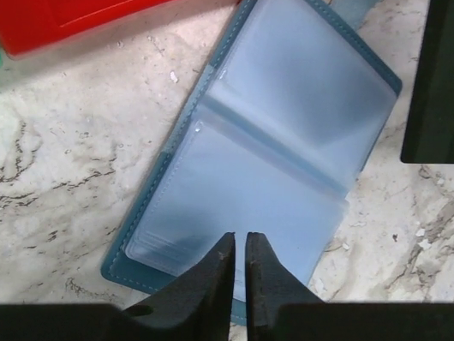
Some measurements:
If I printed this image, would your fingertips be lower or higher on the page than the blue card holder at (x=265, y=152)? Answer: lower
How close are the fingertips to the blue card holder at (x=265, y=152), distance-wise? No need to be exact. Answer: about 5 centimetres
